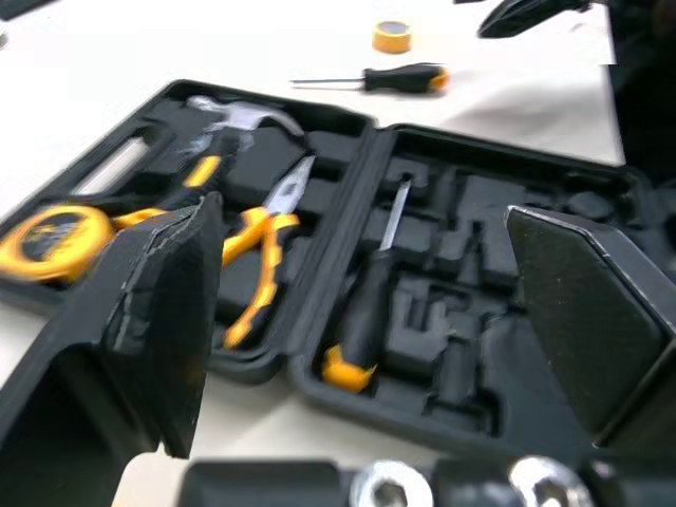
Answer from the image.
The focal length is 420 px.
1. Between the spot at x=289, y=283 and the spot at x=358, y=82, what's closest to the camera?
spot at x=289, y=283
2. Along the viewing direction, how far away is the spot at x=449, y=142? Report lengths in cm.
31.7
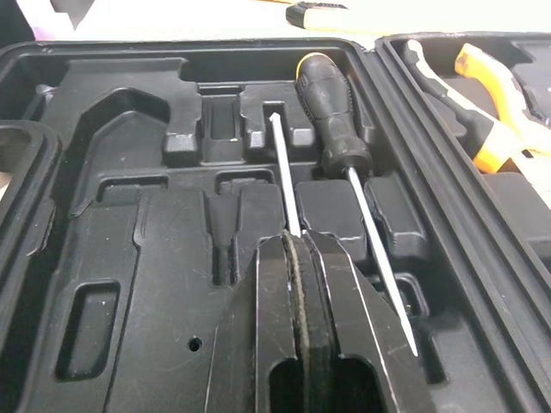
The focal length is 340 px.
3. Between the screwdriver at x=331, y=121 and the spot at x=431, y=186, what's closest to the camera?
spot at x=431, y=186
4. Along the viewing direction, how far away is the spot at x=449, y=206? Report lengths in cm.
11.8
